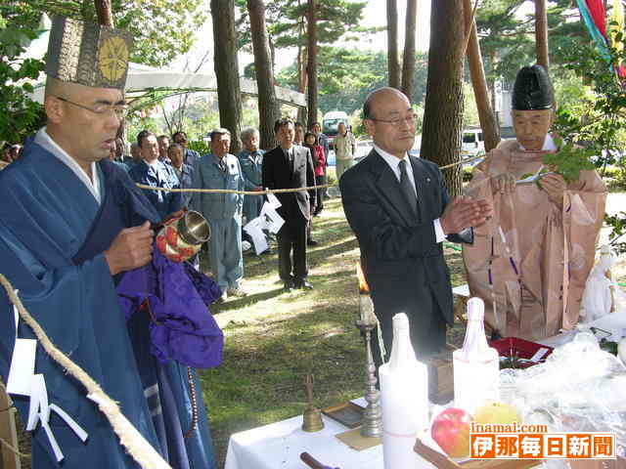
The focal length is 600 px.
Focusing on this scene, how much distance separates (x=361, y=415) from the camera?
6.00 ft

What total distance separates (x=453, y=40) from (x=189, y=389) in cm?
528

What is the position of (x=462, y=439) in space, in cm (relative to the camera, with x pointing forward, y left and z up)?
(125, -31, -43)

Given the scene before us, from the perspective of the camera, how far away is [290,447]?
1.70 metres

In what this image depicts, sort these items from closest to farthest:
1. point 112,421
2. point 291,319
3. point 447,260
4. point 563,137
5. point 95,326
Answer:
point 112,421 < point 95,326 < point 563,137 < point 291,319 < point 447,260

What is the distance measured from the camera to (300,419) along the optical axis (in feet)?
6.10

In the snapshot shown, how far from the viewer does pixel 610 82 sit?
277cm

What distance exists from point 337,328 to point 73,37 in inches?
155

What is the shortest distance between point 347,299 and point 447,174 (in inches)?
72.4

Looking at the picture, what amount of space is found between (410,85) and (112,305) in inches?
489

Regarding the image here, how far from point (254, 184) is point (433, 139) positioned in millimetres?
2890

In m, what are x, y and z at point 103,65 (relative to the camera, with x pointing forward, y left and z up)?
(2.25, 0.79, 0.63)

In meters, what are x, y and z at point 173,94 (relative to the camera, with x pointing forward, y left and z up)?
(14.58, 3.39, 3.41)

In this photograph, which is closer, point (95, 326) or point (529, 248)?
point (95, 326)

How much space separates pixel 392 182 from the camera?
2793mm

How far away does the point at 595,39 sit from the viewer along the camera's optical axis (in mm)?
3016

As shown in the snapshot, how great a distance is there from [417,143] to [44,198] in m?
34.3

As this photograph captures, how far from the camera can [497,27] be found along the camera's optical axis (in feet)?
74.6

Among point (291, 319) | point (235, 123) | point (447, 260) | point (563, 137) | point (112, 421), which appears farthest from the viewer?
point (235, 123)

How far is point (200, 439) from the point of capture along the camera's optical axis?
8.07 feet

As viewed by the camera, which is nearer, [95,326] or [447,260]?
[95,326]

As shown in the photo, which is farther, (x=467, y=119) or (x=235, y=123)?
(x=467, y=119)

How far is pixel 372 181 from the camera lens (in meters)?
2.78
